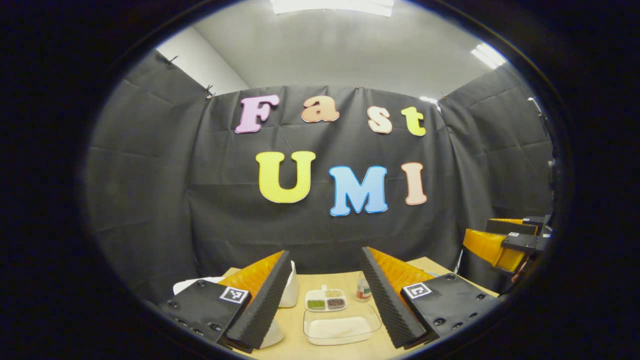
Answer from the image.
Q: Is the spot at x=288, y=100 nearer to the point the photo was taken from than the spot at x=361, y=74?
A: Yes.
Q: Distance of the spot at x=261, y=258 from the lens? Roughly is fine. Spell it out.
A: Eight hundred fifty-one millimetres.
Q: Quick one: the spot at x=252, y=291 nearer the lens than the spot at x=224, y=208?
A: Yes.
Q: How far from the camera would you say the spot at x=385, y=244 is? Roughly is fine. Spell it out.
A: Eight hundred ninety-nine millimetres.
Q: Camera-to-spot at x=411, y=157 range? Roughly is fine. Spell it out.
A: Nine hundred sixty-three millimetres.
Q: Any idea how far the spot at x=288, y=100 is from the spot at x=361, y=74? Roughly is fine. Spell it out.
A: Two thousand one millimetres.
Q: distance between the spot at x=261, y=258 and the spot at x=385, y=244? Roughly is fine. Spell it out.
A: Eight hundred millimetres.
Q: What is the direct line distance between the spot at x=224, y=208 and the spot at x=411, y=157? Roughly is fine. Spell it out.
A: One thousand two hundred eighty-eight millimetres.
